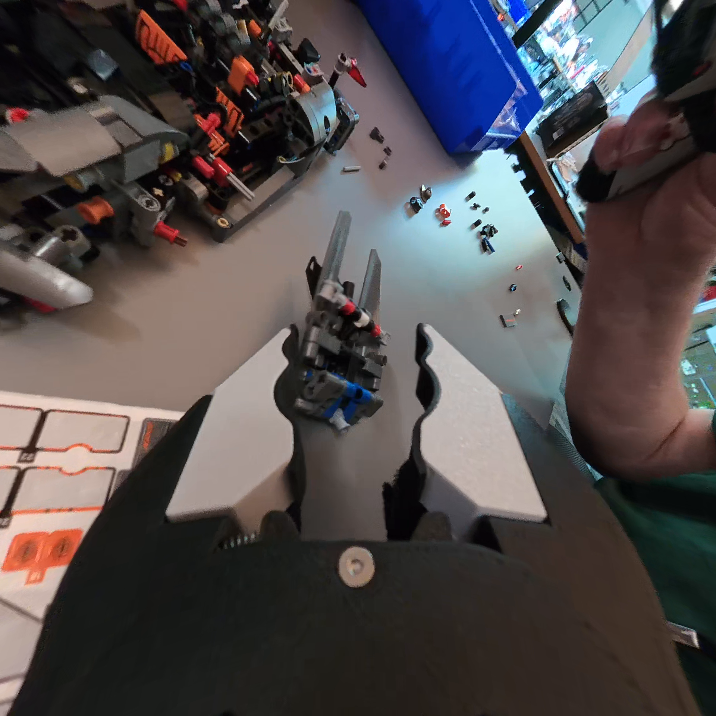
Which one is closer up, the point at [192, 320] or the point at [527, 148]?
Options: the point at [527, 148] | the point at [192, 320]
the point at [192, 320]

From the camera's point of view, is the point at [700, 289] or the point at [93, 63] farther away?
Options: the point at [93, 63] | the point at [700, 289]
the point at [700, 289]

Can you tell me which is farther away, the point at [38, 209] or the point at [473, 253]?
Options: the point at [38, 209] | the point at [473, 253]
the point at [473, 253]

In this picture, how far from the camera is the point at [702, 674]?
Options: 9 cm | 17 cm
17 cm

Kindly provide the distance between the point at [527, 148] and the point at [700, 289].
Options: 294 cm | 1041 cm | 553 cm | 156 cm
156 cm

